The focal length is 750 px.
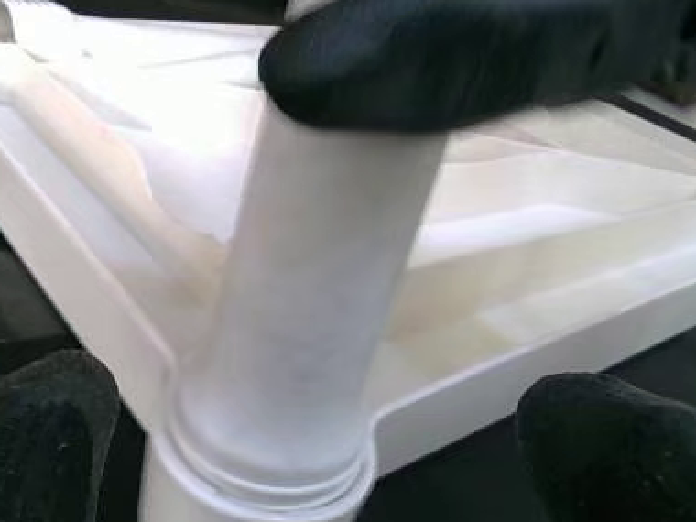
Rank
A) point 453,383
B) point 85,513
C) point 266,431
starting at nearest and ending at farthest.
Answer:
point 85,513 < point 266,431 < point 453,383

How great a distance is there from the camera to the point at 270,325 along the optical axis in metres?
0.14

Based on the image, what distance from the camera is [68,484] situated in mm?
76

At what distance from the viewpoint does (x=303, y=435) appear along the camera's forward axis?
0.15 metres

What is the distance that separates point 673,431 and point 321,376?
75 mm

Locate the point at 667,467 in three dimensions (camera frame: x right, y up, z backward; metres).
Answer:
(0.031, -0.021, -0.075)

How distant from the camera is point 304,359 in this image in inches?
5.45

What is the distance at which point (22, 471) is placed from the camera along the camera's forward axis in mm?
67

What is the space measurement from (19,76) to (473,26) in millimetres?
295

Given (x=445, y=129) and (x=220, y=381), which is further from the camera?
(x=220, y=381)

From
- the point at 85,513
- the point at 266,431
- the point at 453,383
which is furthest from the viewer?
the point at 453,383

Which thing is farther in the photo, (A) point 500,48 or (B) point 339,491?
(B) point 339,491

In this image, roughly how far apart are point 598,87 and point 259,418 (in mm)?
86

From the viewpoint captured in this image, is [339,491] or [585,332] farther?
[585,332]

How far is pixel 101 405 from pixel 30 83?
0.28 m

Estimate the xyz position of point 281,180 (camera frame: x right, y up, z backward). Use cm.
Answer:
(-1.2, 1.3, -12.3)

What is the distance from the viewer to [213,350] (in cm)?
14.7

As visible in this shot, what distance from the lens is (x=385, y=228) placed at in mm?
128

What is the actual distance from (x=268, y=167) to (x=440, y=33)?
0.04 meters

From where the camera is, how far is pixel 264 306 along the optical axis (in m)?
0.13

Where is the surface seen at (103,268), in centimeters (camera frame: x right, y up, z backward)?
(-7.1, -0.2, -20.7)

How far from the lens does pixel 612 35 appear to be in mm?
107

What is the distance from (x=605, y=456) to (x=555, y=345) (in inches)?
5.92
